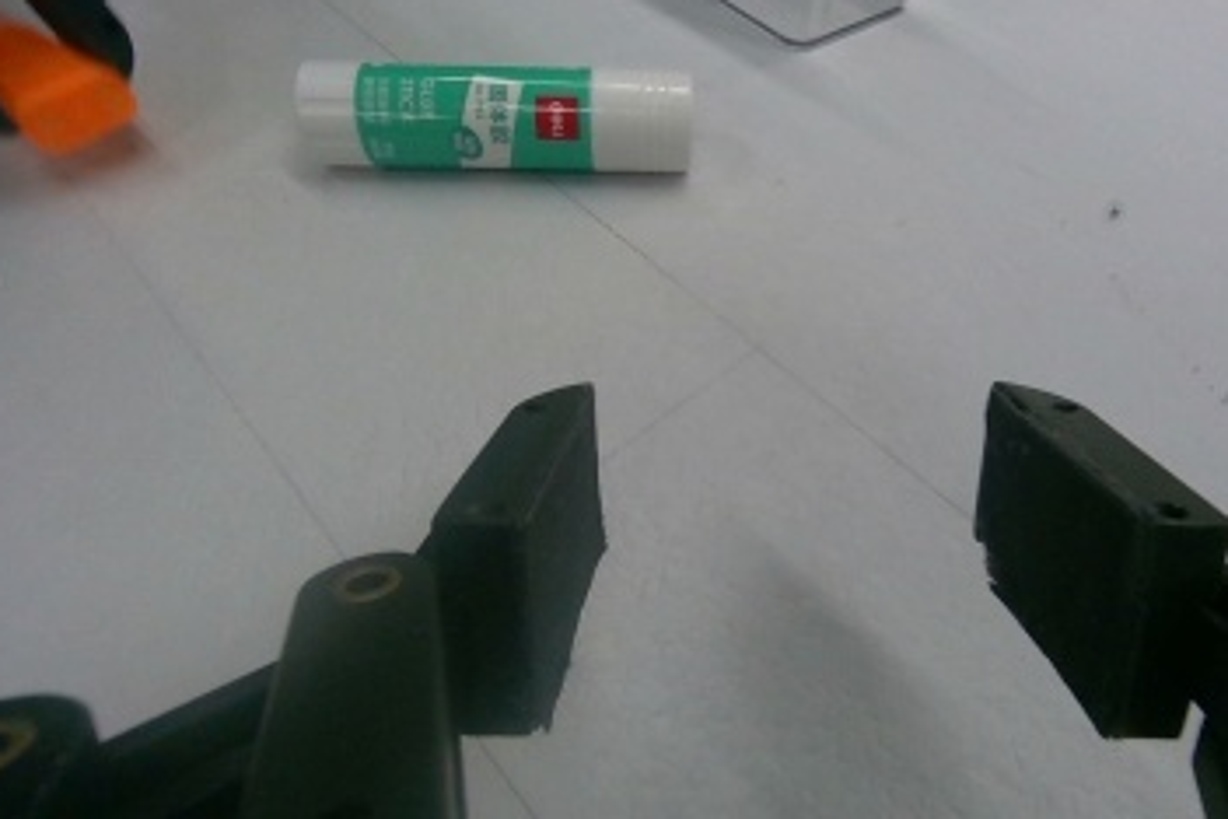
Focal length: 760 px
Q1. Let's figure out how wide the glue stick at [386, 113] is. Give it in centimeters. Return JSON.
A1. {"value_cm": 2.3}

Q2. How far from the camera would you say the glue stick at [386, 113] is in centimeters? Return JSON.
A2. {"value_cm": 18.4}

